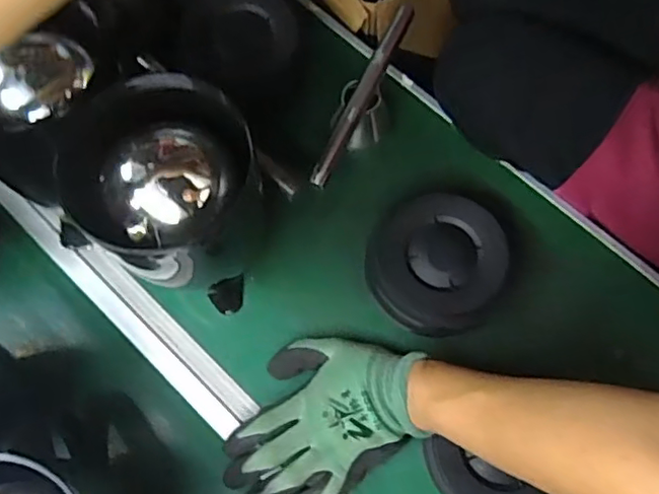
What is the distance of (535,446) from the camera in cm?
35.3

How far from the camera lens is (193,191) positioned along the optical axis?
0.431 meters

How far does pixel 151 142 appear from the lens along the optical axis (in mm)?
427

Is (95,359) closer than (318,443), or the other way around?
(318,443)

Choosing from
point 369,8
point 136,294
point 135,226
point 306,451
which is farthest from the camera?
point 369,8

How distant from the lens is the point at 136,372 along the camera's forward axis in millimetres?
570

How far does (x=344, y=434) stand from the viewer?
0.491 metres

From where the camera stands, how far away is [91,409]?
1.755 feet

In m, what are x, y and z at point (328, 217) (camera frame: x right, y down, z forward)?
(-0.001, -0.028, 0.573)

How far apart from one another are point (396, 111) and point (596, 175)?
0.197 meters

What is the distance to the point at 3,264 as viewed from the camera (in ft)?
1.891

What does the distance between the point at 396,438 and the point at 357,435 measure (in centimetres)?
3.3

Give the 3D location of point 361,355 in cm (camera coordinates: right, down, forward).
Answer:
(2.7, 9.1, 51.0)

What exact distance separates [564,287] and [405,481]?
233 millimetres

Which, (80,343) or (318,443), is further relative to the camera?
(80,343)

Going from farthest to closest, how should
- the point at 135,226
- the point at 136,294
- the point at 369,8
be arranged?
1. the point at 369,8
2. the point at 136,294
3. the point at 135,226

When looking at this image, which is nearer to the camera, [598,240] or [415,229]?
[415,229]

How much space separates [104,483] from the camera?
19.83 inches

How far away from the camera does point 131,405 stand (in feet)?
1.813

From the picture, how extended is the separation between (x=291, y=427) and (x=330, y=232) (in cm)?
18.1

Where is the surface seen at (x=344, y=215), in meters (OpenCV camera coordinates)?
(0.014, -0.030, 0.574)

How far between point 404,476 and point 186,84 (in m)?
0.369

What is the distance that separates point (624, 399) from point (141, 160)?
13.52 inches
